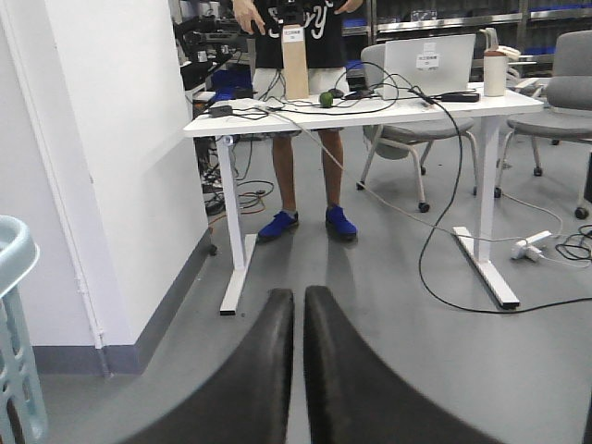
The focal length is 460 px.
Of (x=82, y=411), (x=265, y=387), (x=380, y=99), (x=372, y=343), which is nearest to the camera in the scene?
(x=265, y=387)

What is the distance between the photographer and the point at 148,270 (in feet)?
5.372

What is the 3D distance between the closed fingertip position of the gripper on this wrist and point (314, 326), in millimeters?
26

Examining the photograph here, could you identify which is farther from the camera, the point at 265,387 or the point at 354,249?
the point at 354,249

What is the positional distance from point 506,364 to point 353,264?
2.688ft

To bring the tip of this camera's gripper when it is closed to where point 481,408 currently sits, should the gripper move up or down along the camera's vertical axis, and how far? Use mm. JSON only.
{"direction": "down", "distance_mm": 524}

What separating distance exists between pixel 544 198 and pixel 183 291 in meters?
2.102

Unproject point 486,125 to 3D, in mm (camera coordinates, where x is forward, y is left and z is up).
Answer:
(1719, -705, 314)

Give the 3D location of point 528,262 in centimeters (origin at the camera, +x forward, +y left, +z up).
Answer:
(201.9, -101.3, -23.5)

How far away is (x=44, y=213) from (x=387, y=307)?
122.2 cm

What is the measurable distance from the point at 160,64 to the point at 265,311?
6.417 ft

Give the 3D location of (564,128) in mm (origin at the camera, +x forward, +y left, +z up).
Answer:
(2179, -1263, 384)

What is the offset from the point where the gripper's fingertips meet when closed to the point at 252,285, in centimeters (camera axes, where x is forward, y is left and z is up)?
(188.2, 20.1, -30.8)

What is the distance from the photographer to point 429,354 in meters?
1.492

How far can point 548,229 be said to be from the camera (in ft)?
7.561

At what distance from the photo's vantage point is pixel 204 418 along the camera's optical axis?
0.062 metres

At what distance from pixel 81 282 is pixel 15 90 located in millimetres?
583

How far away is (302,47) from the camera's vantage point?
2.011m

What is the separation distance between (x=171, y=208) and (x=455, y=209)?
160.8 centimetres

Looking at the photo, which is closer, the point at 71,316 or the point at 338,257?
the point at 71,316

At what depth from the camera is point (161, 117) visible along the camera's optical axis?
6.071 feet

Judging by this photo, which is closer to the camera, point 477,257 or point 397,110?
point 397,110

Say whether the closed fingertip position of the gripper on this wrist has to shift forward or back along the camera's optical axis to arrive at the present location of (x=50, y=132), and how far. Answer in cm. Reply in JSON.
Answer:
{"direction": "forward", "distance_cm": 113.9}

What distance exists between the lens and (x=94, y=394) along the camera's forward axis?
1.454 meters

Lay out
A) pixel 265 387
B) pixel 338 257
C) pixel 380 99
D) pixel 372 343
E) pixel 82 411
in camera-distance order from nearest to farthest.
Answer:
pixel 265 387 < pixel 82 411 < pixel 372 343 < pixel 380 99 < pixel 338 257

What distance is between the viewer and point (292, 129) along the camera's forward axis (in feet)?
5.133

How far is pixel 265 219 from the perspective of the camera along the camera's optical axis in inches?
105.99
